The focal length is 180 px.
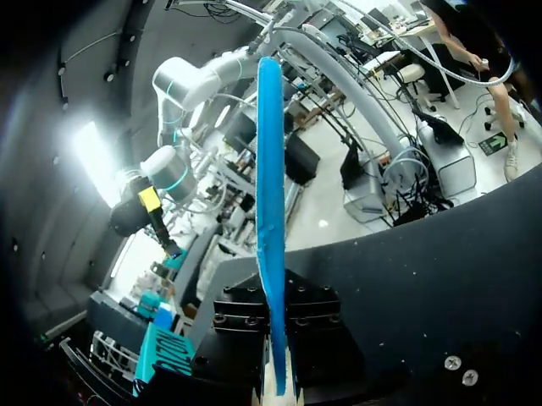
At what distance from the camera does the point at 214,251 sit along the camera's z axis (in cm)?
125.3

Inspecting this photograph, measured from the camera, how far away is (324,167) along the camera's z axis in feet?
6.97

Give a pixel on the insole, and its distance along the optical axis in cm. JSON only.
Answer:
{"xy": [271, 212], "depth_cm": 7.5}

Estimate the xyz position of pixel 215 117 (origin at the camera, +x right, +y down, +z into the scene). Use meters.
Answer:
(-1.885, -2.821, 4.783)

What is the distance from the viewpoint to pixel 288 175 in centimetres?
224.5

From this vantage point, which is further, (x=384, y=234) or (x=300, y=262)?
(x=300, y=262)

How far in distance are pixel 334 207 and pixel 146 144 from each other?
3986 mm

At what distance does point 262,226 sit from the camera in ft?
0.25

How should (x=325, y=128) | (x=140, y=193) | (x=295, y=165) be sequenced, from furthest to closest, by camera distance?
1. (x=325, y=128)
2. (x=295, y=165)
3. (x=140, y=193)

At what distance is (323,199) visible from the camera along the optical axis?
1756 mm

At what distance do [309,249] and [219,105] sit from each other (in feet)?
18.27

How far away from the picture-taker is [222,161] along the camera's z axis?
6.645ft

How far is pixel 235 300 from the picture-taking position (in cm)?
7.6

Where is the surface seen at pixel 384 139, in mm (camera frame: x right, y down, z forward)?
(532, -344, 725)

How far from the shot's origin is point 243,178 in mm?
2257

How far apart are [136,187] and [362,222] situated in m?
1.09

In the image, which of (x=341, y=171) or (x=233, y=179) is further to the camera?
(x=233, y=179)

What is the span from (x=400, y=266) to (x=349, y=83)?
76.7 centimetres
